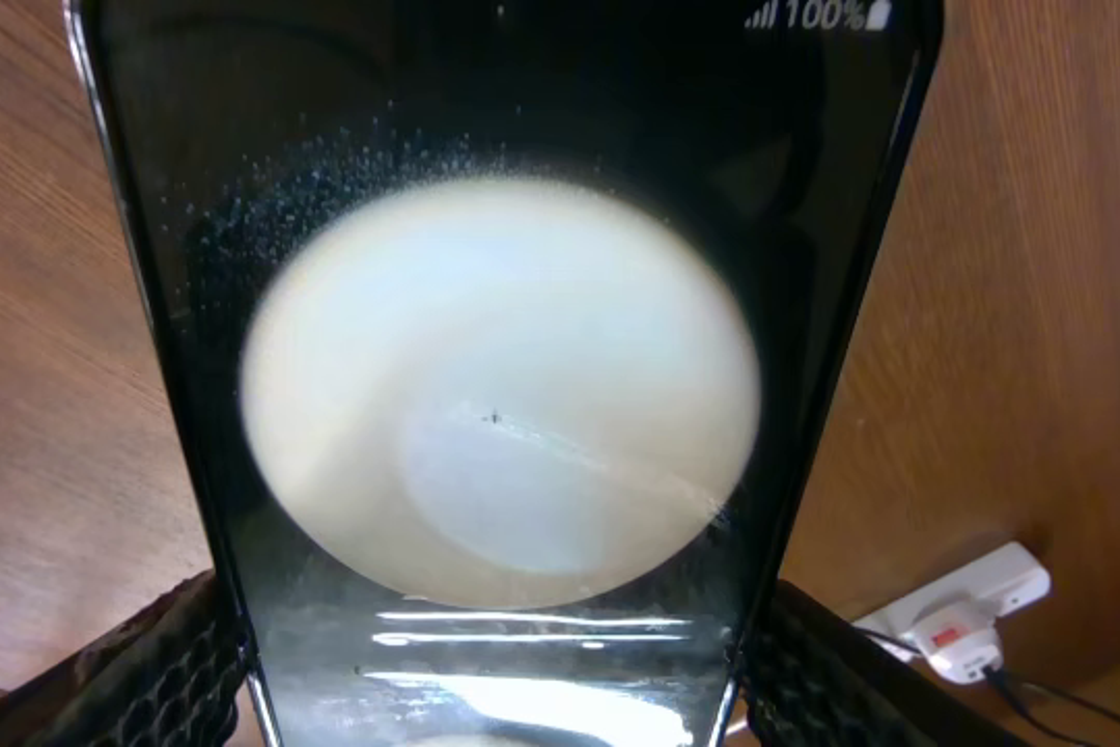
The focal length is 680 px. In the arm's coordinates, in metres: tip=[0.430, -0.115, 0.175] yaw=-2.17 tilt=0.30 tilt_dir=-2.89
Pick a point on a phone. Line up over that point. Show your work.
Phone: pixel (716, 115)
Spot straight below the gripper: (500, 612)
Offset right in the image ≈ 0.020 m
Offset up in the image ≈ 0.067 m
Image right, in the arm's axes = (cos(yaw), sin(yaw)) = (cos(-2.17), sin(-2.17)) = (-0.564, -0.826)
Image up, in the arm's axes = (-sin(yaw), cos(yaw)) = (0.826, -0.564)
Move = offset right · image right + offset up · image up = 0.020 · (-0.564, -0.826) + 0.067 · (0.826, -0.564) = (0.044, -0.054) m
New position = tip + move = (0.430, -0.115) + (0.044, -0.054) = (0.474, -0.169) m
Distance to move = √(0.044² + (-0.054)²) = 0.070 m
Lined up before moving (within 0.02 m)? 0.070 ≥ 0.02, so no
